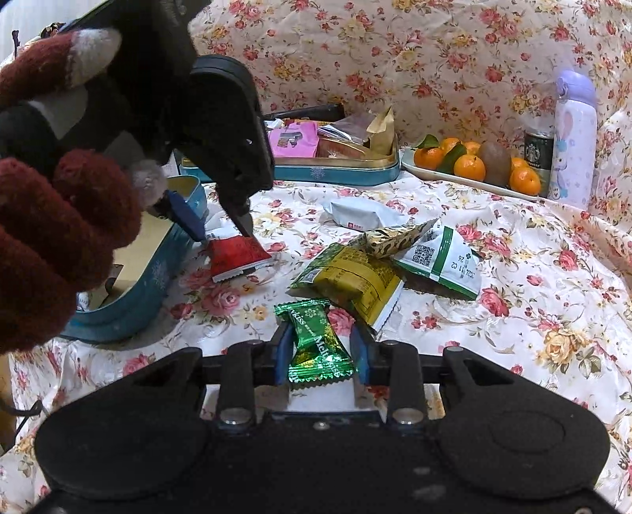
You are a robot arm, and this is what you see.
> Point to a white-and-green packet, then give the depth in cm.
(438, 257), 18.5 cm
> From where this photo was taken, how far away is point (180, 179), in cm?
Approx. 29.8 cm
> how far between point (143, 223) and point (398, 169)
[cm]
Approx. 30.4 cm
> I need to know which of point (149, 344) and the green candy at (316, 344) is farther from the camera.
Point (149, 344)
